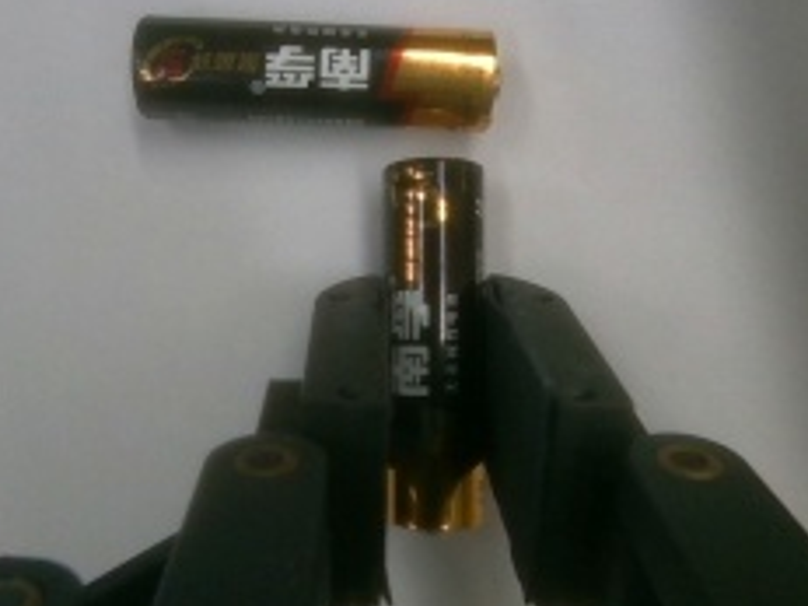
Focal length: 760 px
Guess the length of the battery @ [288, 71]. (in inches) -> 1.9
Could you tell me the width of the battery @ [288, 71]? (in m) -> 0.012
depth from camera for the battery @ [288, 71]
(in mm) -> 100
